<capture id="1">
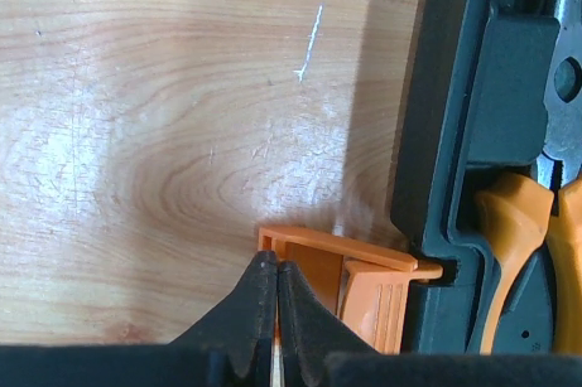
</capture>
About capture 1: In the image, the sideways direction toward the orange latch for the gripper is right.
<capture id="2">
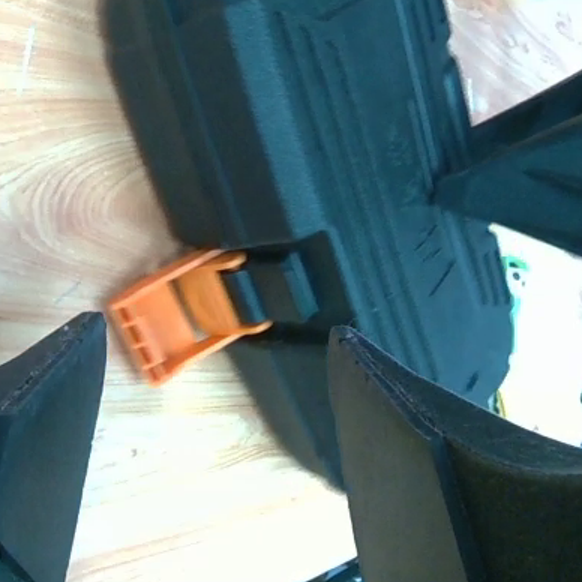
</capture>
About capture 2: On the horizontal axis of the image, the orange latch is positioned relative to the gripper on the left.
